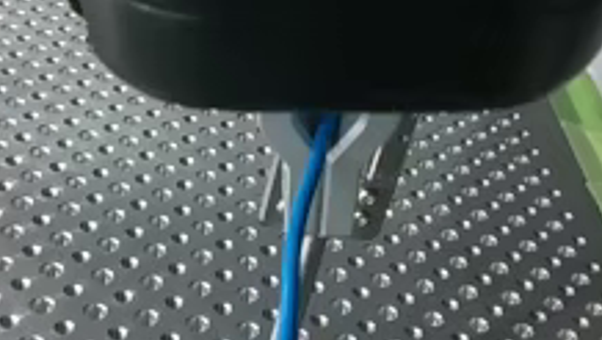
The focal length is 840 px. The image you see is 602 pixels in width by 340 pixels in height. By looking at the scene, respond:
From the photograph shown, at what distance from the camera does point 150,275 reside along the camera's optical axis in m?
0.343

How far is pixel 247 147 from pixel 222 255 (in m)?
0.088

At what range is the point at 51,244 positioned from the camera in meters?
0.345

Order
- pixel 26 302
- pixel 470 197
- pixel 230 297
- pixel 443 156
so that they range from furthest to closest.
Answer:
pixel 443 156
pixel 470 197
pixel 230 297
pixel 26 302

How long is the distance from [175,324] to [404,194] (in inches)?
6.14

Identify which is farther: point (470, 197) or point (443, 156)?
point (443, 156)

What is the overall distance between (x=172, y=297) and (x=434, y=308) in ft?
0.373

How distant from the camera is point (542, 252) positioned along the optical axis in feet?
1.367

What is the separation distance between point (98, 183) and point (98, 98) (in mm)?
81

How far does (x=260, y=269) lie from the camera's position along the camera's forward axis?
0.361 metres

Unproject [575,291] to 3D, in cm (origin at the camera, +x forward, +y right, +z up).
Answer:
(39.7, 12.7, -5.6)

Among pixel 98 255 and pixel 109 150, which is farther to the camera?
pixel 109 150

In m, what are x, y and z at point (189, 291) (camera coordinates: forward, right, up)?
(0.340, -0.046, -0.050)

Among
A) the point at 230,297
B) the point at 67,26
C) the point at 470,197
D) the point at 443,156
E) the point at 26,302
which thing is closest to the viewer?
the point at 26,302

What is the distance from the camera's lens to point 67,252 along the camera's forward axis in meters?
0.343

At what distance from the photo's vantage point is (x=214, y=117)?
0.453 meters

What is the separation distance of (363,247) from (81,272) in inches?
5.07

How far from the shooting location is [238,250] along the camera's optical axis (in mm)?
368

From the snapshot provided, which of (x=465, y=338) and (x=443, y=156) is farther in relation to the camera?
(x=443, y=156)

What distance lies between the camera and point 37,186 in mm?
373

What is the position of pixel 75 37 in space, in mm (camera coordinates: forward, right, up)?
(496, -134, 79)

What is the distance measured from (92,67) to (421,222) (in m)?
0.204

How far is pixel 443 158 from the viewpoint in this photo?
18.53 inches
